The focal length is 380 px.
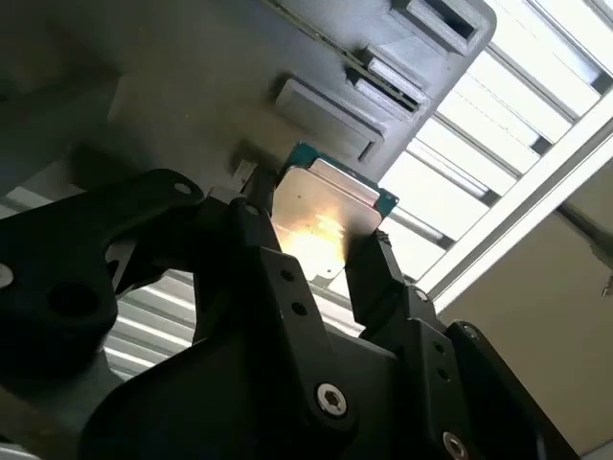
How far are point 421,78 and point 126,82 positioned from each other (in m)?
0.147

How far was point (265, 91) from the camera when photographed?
0.627 feet

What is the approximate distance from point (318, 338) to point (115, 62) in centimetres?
17.7

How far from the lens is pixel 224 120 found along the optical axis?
0.199m

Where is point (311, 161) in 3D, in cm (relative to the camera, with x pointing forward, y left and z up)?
(13.1, -0.2, 2.3)

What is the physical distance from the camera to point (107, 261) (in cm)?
8.3

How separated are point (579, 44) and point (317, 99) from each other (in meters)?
0.138

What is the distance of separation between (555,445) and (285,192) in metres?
0.101

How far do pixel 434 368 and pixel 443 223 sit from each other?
178 mm

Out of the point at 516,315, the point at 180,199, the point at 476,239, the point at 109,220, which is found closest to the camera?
the point at 109,220

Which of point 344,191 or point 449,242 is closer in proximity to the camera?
point 344,191

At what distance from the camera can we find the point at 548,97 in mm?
204

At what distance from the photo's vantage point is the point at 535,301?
1.397 metres

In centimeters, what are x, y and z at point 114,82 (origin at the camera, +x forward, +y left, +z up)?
(18.3, 9.3, 7.1)

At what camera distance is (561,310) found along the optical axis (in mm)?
1428

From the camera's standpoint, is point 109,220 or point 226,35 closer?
point 109,220

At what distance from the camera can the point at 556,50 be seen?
19.2 cm

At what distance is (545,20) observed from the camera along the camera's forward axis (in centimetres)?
18.4

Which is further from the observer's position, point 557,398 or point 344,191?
point 557,398

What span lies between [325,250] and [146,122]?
0.400 ft

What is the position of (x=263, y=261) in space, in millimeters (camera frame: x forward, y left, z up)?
(87, 10, -7)

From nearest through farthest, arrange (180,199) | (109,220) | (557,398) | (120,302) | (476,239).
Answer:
(109,220) < (180,199) < (476,239) < (120,302) < (557,398)

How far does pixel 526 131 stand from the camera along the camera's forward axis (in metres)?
0.215
